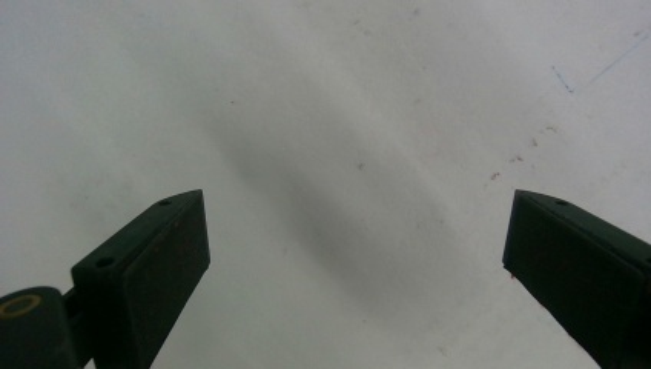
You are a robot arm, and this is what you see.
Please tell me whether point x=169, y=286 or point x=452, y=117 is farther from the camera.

Point x=452, y=117.

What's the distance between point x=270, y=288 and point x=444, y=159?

3.7 in.

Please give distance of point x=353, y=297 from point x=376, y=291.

0.4 in.

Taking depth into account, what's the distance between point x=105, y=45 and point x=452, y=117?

5.7 in.

